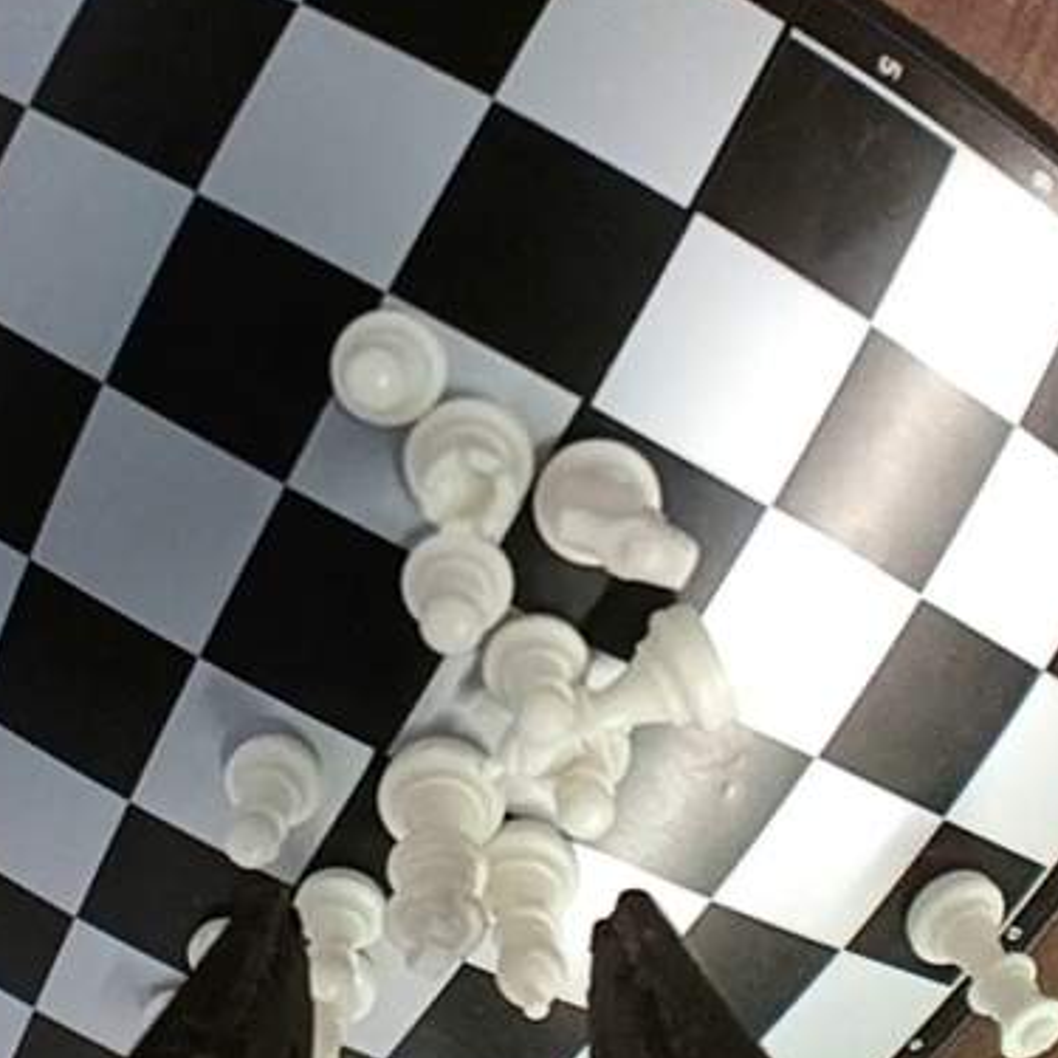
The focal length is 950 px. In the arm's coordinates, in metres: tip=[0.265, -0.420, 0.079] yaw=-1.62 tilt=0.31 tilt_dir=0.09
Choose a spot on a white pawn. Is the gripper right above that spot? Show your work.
White pawn: pixel (957, 915)
Where the gripper would land: (464, 754)
Gap right in the image ≈ 0.089 m
Gap up in the image ≈ -0.036 m
Image right, in the arm's axes = (cos(yaw), sin(yaw)) = (cos(-1.62), sin(-1.62)) = (-0.049, -0.999)
Image up, in the arm's axes = (-sin(yaw), cos(yaw)) = (0.999, -0.049)
Move = gap right × image right + gap up × image up = 0.089 × (-0.049, -0.999) + (-0.036) × (0.999, -0.049) = (-0.040, -0.087) m
New position = tip + move = (0.265, -0.420) + (-0.040, -0.087) = (0.225, -0.507) m
Distance to move = √((-0.040)² + (-0.087)²) = 0.096 m
Lined up (within 0.02 m)? 0.096 ≥ 0.02, so no
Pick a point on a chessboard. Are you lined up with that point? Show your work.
Chessboard: pixel (255, 40)
Where the gripper would land: (464, 754)
Gap right in the image ≈ -0.031 m
Gap up in the image ≈ 0.106 m
Image right, in the arm's axes = (cos(yaw), sin(yaw)) = (cos(-1.62), sin(-1.62)) = (-0.049, -0.999)
Image up, in the arm's axes = (-sin(yaw), cos(yaw)) = (0.999, -0.049)
Move = gap right × image right + gap up × image up = -0.031 × (-0.049, -0.999) + 0.106 × (0.999, -0.049) = (0.107, 0.026) m
New position = tip + move = (0.265, -0.420) + (0.107, 0.026) = (0.372, -0.394) m
Distance to move = √(0.107² + 0.026²) = 0.110 m
Lined up (within 0.02 m)? 0.110 ≥ 0.02, so no
